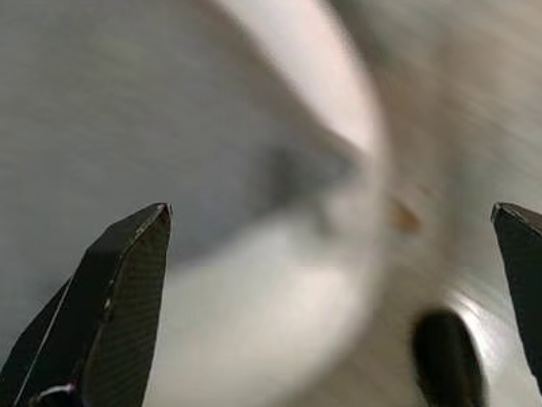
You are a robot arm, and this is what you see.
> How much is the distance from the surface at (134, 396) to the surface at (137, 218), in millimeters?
About 33 mm, straight-line.
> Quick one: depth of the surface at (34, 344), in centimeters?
About 7.5 cm.
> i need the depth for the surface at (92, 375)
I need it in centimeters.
7.4 cm from the camera.
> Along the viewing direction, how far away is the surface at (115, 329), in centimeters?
Approximately 8.1 cm.
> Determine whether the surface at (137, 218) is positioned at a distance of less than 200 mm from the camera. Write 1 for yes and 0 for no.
1
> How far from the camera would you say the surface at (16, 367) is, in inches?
That's 2.9 in.
